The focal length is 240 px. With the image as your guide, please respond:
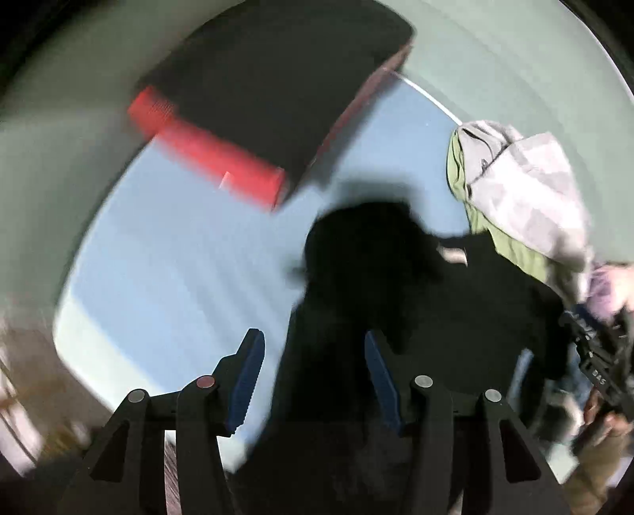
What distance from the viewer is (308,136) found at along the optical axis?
150mm

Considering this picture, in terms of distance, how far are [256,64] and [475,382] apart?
399 millimetres

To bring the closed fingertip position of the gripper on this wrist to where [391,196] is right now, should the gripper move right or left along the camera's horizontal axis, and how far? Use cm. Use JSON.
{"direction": "right", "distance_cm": 8.9}

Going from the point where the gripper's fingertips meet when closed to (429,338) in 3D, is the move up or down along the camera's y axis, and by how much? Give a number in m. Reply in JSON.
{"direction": "down", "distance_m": 0.039}

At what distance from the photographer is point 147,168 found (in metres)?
0.216

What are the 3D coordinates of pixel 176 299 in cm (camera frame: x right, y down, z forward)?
(-13.2, 2.9, 20.9)

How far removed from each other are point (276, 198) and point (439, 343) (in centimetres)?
22.6

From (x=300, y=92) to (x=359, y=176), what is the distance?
135mm

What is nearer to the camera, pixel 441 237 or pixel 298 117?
pixel 298 117

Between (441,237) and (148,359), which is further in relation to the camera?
(441,237)

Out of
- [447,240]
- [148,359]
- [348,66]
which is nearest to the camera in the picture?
[348,66]

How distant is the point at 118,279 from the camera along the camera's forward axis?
0.198 meters

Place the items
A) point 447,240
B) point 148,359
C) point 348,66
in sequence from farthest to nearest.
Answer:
point 447,240 → point 148,359 → point 348,66

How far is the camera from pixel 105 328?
18.8 cm

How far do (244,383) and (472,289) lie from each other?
271 mm

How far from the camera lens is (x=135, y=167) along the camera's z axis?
0.213 metres

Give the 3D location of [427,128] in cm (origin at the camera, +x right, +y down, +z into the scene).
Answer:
(16.8, -20.8, 29.2)

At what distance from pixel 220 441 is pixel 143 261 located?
20.2 cm

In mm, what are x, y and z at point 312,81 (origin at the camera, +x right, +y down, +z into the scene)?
(-1, -134, 139)

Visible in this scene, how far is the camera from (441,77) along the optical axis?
275 mm

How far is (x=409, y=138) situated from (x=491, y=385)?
14.07 inches

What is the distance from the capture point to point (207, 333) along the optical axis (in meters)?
0.211

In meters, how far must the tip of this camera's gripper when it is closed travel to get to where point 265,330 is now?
0.102

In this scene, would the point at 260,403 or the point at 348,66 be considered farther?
the point at 260,403

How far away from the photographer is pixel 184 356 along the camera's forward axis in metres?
0.204

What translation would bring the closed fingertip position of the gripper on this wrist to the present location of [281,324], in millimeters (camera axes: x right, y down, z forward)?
(-30, 16, 93)

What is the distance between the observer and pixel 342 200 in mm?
250
